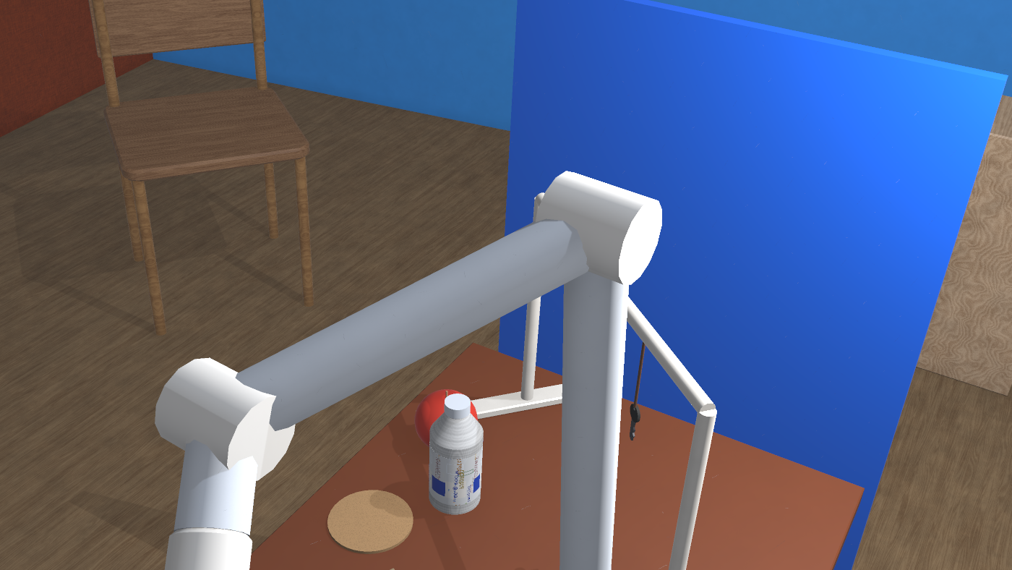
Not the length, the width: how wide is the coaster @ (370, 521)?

0.10 m

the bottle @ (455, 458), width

0.06 m

